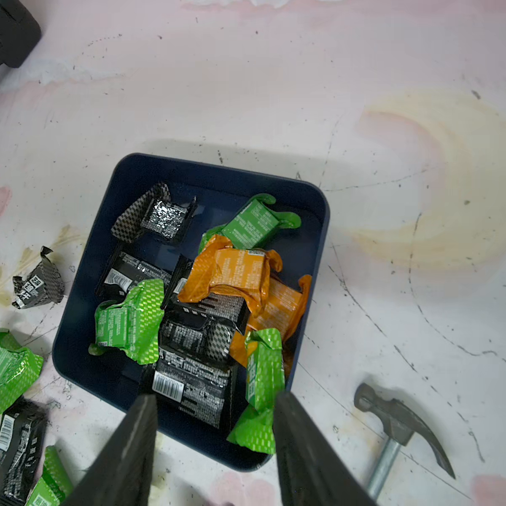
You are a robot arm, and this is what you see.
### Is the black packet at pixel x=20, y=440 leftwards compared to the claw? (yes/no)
Yes.

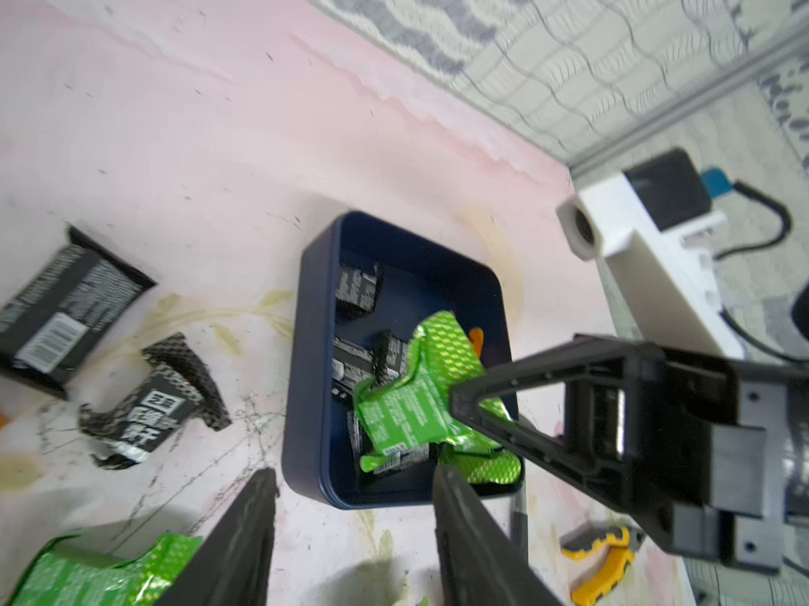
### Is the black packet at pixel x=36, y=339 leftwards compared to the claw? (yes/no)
Yes.

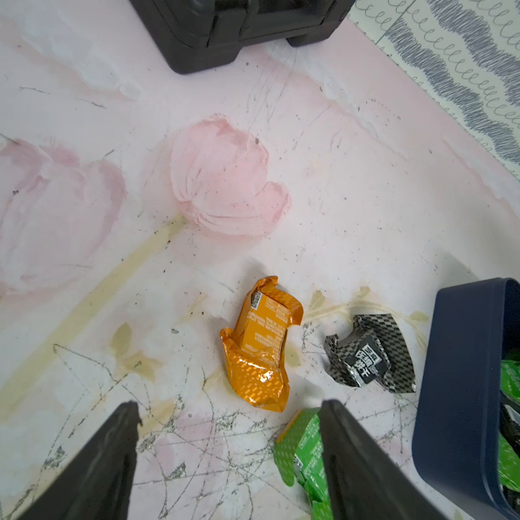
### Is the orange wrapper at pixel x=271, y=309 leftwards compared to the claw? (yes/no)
No.

